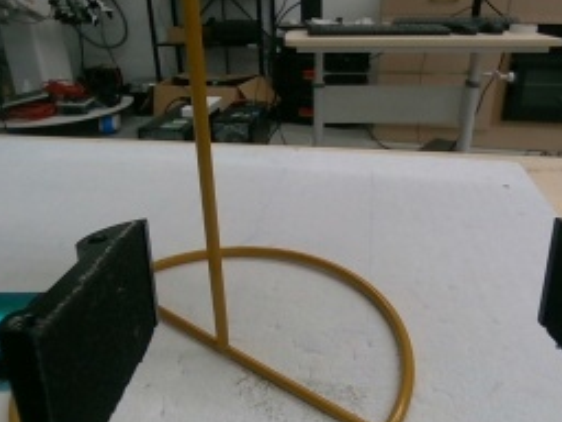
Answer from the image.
How far into the scene is the surface at (x=86, y=97), counting from the camera? (in centimetres) No need to be exact. 290
farther from camera: the surface at (x=255, y=354) or the surface at (x=365, y=58)? surface at (x=365, y=58)
Estimate depth: the surface at (x=523, y=146). (in centimetres) No need to be exact. 253
Next, the distance between the surface at (x=365, y=58) and the surface at (x=293, y=295). (in centimetres) No need to be exact. 262
